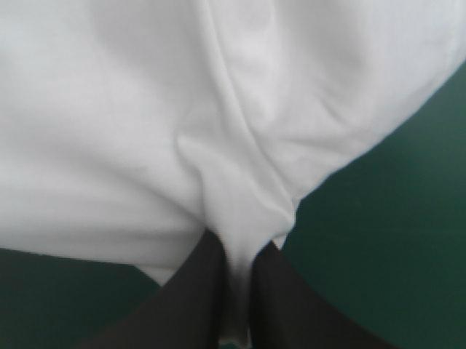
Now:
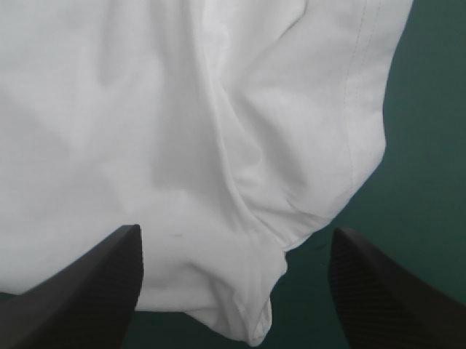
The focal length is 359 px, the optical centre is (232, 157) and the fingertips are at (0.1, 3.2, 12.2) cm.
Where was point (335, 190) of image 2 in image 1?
[413, 79]
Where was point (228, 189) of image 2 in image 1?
[214, 79]
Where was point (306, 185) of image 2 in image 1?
[363, 67]
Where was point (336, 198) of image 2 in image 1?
[411, 95]
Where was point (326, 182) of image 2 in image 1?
[403, 61]
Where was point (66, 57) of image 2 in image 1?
out of view
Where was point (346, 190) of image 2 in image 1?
[430, 80]
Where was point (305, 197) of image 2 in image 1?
[357, 93]
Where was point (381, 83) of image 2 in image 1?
out of view
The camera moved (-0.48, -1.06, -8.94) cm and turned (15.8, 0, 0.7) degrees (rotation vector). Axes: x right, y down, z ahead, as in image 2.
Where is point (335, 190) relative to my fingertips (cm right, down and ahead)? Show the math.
Same point in image 1: (413, 79)
Lens distortion: small
Corrected for the turn = (413, 79) rotated by (-15.8, 0, -0.7) degrees = (409, 177)
Shift in x = 409 - 335 = 74 px
Pixels from centre = 409 - 232 = 177 px
Depth = (focal length × move right - pixels from centre × move ahead) / shift = (359 × (-0.48) - 177 × (-8.94)) / 74 = (-172.32 - (-1582.38)) / 74 = 1410.06 / 74 = 19.1 cm
Right of the camera = (x - centre x) × depth / focal length = (335 - 232) × 19.1 / 359 = 5.5 cm
Down from the camera = (y - centre y) × depth / focal length = (190 - 157) × 19.1 / 359 = 1.8 cm
From the fingertips = (right, down, depth) - fingertips = (5.5, 1.8, 19.1) - (0.1, 3.2, 12.2) = (5.4, -1.4, 6.9) cm
Would the fingertips close on that exact spot? no
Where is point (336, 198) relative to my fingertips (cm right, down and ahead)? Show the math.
Same point in image 1: (411, 95)
Lens distortion: small
Corrected for the turn = (411, 95) rotated by (-15.8, 0, -0.7) degrees = (409, 193)
Shift in x = 409 - 336 = 73 px
Pixels from centre = 409 - 232 = 177 px
Depth = (focal length × move right - pixels from centre × move ahead) / shift = (359 × (-0.48) - 177 × (-8.94)) / 73 = (-172.32 - (-1582.38)) / 73 = 1410.06 / 73 = 19.3 cm
Right of the camera = (x - centre x) × depth / focal length = (336 - 232) × 19.3 / 359 = 5.6 cm
Down from the camera = (y - centre y) × depth / focal length = (198 - 157) × 19.3 / 359 = 2.2 cm
From the fingertips = (right, down, depth) - fingertips = (5.6, 2.2, 19.3) - (0.1, 3.2, 12.2) = (5.5, -1.0, 7.1) cm
Would the fingertips close on that exact spot? no
